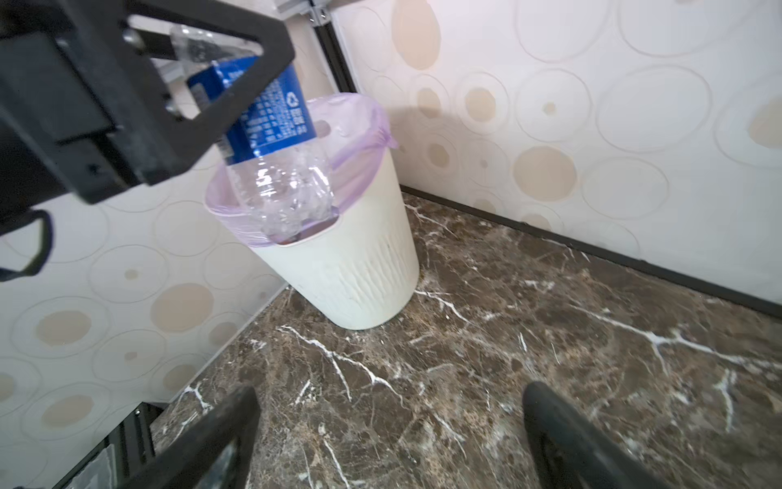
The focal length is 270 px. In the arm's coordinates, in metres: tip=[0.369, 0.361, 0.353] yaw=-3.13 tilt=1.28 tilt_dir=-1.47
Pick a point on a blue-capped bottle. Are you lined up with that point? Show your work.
Blue-capped bottle: pixel (271, 123)
Spot straight below the gripper: below the picture
Offset right in the picture ≈ -0.045 m
Offset up in the picture ≈ 0.112 m
Picture right, in the arm's axes = (cos(yaw), sin(yaw)) = (cos(-3.13), sin(-3.13)) = (-1.000, -0.012)
Picture up, in the arm's axes = (-sin(yaw), cos(yaw)) = (0.012, -1.000)
Move = offset right * picture right + offset up * picture up = -0.045 * (-1.000, -0.012) + 0.112 * (0.012, -1.000) = (0.046, -0.111) m
Target = tip + move = (0.369, 0.361) + (0.046, -0.111) = (0.415, 0.250) m
Length of the move = sqrt(0.046^2 + (-0.111)^2) = 0.120 m
Lined up (within 0.02 m)? 0.120 >= 0.02, so no
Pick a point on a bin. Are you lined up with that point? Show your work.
Bin: pixel (351, 271)
Spot straight below the gripper: below the picture
Offset right in the picture ≈ -0.107 m
Offset up in the picture ≈ 0.217 m
Picture right, in the arm's axes = (cos(yaw), sin(yaw)) = (cos(-3.13), sin(-3.13)) = (-1.000, -0.012)
Picture up, in the arm's axes = (-sin(yaw), cos(yaw)) = (0.012, -1.000)
Move = offset right * picture right + offset up * picture up = -0.107 * (-1.000, -0.012) + 0.217 * (0.012, -1.000) = (0.110, -0.216) m
Target = tip + move = (0.369, 0.361) + (0.110, -0.216) = (0.479, 0.145) m
Length of the move = sqrt(0.110^2 + (-0.216)^2) = 0.242 m
Lined up (within 0.02 m)? 0.242 >= 0.02, so no
